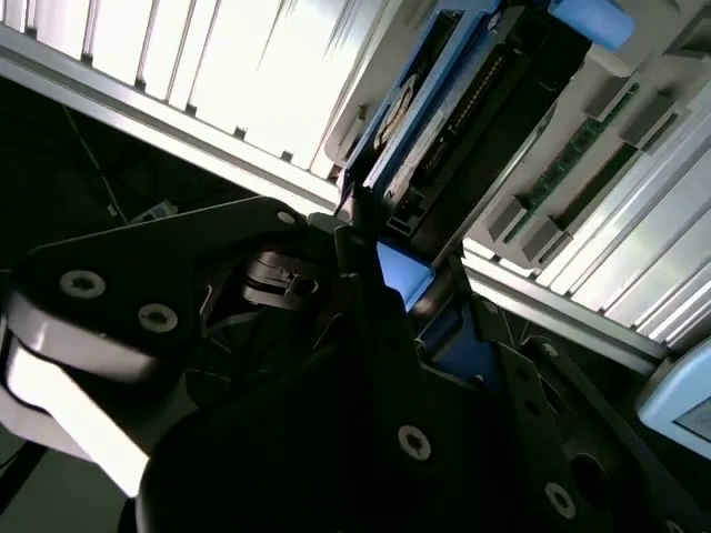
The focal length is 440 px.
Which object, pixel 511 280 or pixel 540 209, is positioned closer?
pixel 540 209

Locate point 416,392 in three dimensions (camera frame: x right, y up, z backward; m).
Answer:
(0.011, -0.022, -0.076)

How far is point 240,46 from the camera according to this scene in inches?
12.05

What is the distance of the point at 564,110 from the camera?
0.31m

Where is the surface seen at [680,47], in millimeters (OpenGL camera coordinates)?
(210, 139, -279)

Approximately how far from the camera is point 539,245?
1.145 feet

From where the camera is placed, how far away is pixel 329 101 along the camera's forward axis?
1.059ft

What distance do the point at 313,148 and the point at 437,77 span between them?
0.695 feet

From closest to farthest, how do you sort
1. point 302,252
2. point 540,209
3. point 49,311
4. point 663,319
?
1. point 49,311
2. point 302,252
3. point 540,209
4. point 663,319

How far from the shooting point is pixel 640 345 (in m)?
0.42

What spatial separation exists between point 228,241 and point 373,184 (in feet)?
0.24

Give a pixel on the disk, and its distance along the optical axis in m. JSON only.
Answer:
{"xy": [417, 123], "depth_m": 0.144}

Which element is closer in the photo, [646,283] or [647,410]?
[646,283]

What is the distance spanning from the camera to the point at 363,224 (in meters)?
0.13

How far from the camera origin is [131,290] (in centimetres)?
7.1

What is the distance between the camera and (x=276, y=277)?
0.353 feet

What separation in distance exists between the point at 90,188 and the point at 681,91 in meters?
1.34

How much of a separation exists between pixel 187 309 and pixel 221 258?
19 millimetres
